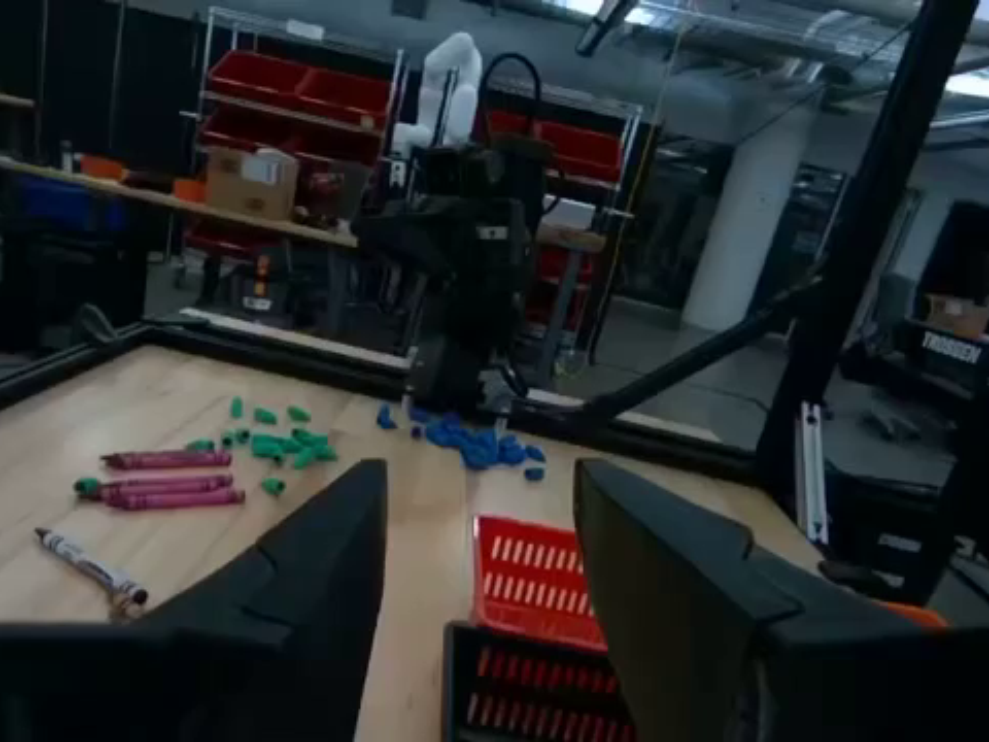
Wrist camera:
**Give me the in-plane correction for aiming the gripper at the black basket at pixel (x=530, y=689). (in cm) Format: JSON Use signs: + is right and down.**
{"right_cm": 3.7, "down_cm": 19.6}

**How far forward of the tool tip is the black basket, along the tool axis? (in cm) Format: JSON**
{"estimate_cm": 15.4}

